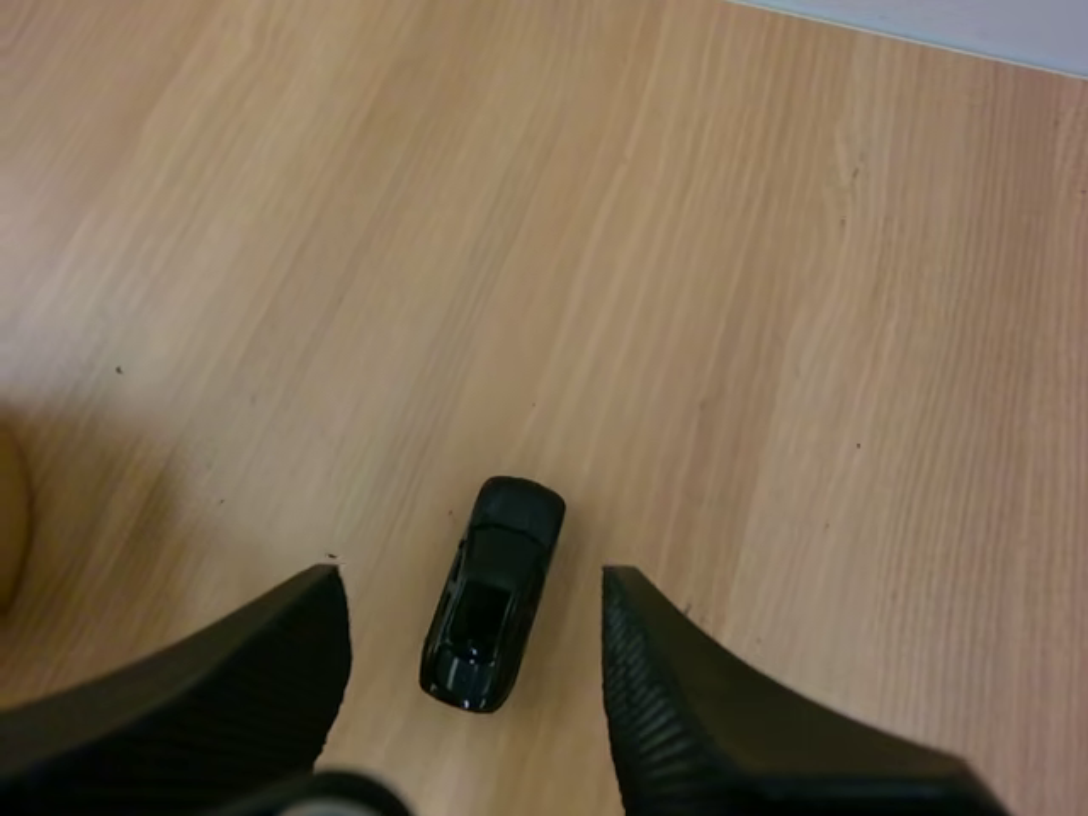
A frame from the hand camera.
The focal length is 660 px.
How long is the black car from one end to the other? -> 6.6 cm
what depth is the black car at -> 18.0 cm
Set the gripper width for the black car: how wide is it? -> 2.7 cm
